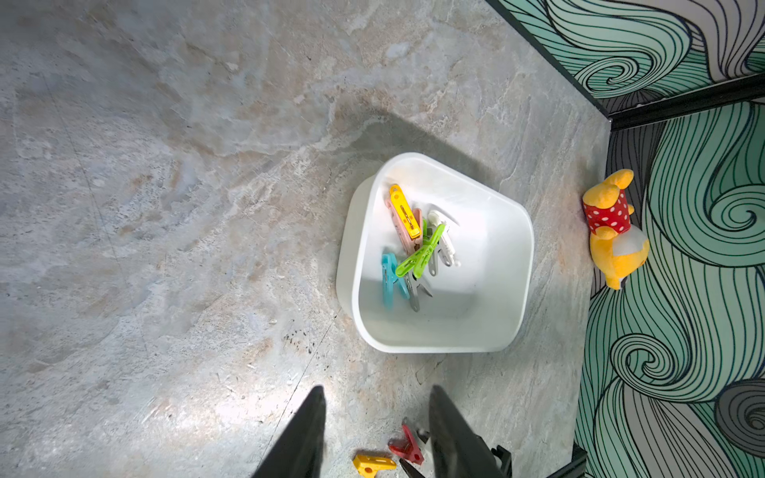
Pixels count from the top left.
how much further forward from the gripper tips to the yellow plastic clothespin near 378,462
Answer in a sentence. For the fingertips to be even with the yellow plastic clothespin near 378,462, the arm must advance 10.4 centimeters.
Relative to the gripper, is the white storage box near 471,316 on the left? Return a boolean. false
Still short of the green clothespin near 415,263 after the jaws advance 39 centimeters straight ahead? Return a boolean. false
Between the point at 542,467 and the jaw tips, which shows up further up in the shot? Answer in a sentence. The jaw tips are further up in the shot.
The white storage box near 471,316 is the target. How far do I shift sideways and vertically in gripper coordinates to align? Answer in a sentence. In gripper coordinates, pointing the fingers straight at the white storage box near 471,316 calls for a shift of 13.2 centimeters right and 16.7 centimeters down.
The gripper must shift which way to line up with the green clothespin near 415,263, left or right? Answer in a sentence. For alignment with the green clothespin near 415,263, the direction of travel is right.
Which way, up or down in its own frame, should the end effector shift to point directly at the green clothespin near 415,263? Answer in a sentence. For pointing at the green clothespin near 415,263, the required vertical shift in gripper coordinates is down.
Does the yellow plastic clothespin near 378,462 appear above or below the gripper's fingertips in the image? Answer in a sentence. The yellow plastic clothespin near 378,462 appears below the gripper's fingertips in the image.
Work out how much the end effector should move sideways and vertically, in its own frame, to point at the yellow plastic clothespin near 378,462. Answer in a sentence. Aligning the claw with the yellow plastic clothespin near 378,462 in the end effector's frame takes 0.1 centimeters right and 25.4 centimeters down.
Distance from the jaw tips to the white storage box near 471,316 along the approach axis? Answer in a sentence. Depth-wise, along the approach, the white storage box near 471,316 lies in front of the fingers by 23.1 centimeters.
